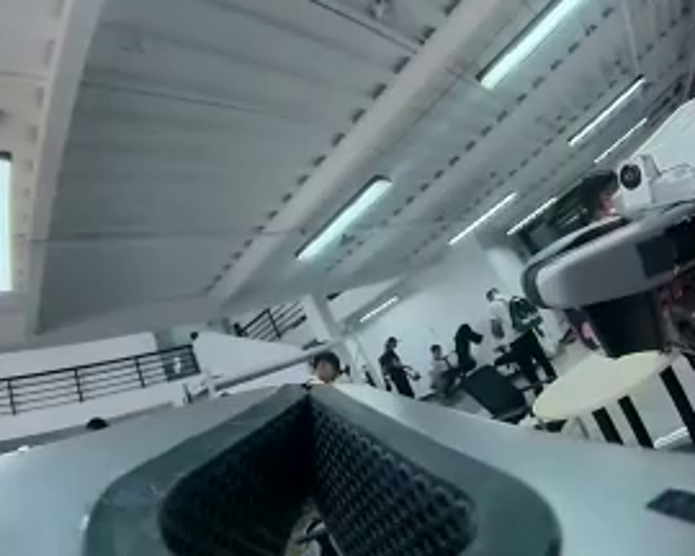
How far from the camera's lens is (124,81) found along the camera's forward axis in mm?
1446

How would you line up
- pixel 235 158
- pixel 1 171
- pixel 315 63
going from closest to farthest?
1. pixel 1 171
2. pixel 315 63
3. pixel 235 158

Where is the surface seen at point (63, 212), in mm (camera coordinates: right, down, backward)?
(-1750, -347, -2012)

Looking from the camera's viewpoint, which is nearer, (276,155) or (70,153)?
(70,153)

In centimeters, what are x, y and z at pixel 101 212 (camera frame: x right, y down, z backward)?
(-158.6, -37.9, -219.8)

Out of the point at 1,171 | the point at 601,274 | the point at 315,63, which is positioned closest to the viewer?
the point at 601,274

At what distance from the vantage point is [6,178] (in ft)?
3.833

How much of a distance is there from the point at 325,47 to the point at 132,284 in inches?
105.72

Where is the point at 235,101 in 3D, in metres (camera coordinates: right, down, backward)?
(-0.606, -0.957, -1.915)

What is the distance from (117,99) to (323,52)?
1.114 m

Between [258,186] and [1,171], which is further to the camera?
[258,186]

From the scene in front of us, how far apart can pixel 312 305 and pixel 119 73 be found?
3511 millimetres

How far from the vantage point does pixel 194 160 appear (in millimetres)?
2191

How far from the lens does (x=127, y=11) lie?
1.158 meters

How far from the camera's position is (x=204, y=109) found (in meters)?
1.856

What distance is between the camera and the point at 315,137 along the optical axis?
2.554 m

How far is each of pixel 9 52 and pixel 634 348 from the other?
1.913 m

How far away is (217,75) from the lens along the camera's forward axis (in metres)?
1.693

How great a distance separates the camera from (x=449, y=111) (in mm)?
3002

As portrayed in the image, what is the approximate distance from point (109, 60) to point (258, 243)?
2.283 metres

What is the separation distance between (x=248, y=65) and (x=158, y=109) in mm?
522

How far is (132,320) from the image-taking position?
3569mm

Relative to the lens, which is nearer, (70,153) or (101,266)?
(70,153)
